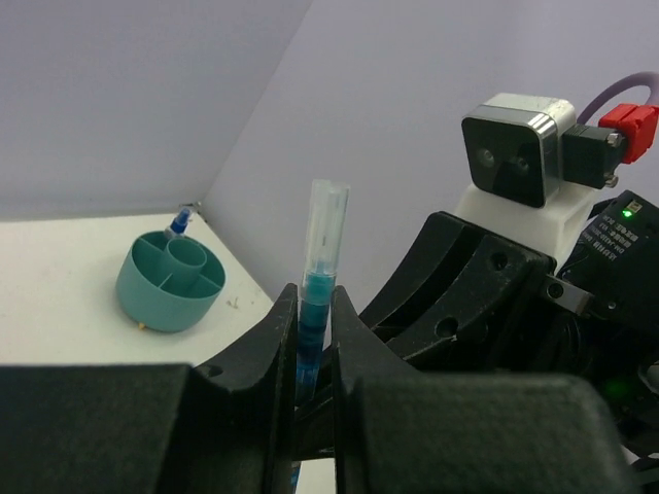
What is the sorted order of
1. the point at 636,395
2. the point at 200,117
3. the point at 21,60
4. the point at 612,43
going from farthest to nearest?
1. the point at 200,117
2. the point at 612,43
3. the point at 21,60
4. the point at 636,395

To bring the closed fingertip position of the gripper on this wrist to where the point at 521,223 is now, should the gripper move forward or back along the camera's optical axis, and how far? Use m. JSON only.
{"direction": "forward", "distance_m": 0.027}

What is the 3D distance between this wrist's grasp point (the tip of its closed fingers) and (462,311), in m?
0.06

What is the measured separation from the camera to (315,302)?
127 mm

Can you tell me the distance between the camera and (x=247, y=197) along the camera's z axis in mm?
909

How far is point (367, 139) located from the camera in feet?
2.49

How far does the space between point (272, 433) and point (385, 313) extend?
0.10 meters

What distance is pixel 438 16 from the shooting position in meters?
0.68

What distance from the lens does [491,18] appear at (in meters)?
0.64

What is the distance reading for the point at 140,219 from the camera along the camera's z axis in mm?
782

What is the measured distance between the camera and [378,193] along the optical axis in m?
0.76

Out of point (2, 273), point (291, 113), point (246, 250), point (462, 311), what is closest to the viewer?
point (462, 311)

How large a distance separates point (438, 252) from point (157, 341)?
545 mm

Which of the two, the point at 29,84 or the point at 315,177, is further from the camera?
the point at 315,177

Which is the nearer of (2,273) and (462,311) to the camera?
(462,311)

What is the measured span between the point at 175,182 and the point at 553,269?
839 millimetres

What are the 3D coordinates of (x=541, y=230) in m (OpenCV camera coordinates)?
(0.086, -0.008, 0.168)

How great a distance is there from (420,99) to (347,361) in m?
0.70

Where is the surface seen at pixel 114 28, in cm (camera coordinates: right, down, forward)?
(-30.7, -30.8, 55.0)

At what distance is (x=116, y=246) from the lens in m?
0.69

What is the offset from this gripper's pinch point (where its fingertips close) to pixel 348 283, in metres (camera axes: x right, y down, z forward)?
(0.034, 0.043, 0.656)

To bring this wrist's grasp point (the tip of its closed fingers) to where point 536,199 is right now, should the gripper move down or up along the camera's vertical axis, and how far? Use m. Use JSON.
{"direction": "up", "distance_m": 0.046}

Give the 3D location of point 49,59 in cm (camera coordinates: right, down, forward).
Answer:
(-37.5, -25.0, 52.0)

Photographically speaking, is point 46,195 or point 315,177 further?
point 315,177

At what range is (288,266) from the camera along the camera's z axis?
870 millimetres

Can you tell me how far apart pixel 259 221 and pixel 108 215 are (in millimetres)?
298

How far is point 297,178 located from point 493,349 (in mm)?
725
